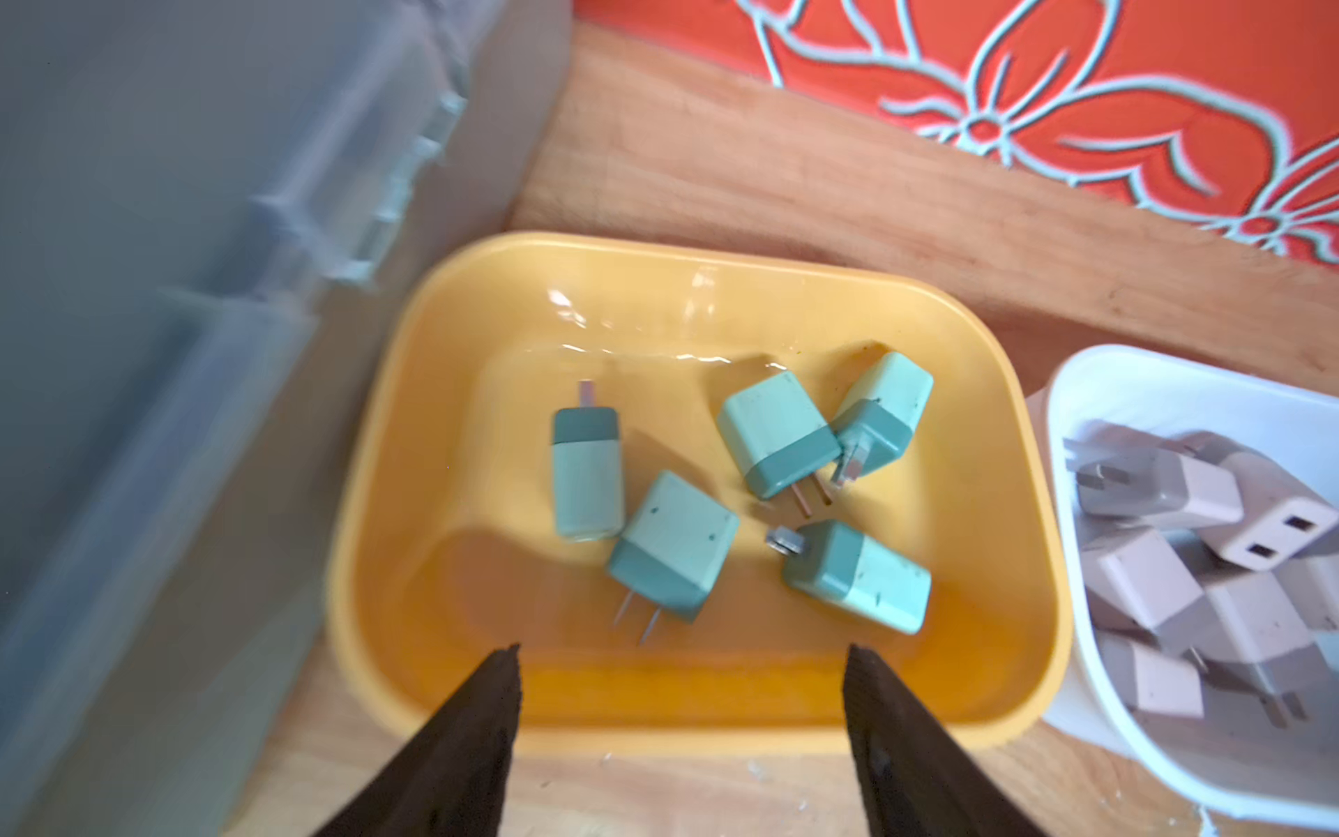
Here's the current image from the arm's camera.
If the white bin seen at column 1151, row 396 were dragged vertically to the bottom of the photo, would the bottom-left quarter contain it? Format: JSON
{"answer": "no"}
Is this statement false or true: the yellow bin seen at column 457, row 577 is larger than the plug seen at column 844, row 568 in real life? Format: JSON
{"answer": "true"}
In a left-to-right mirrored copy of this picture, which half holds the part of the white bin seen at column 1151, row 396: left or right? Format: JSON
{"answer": "left"}
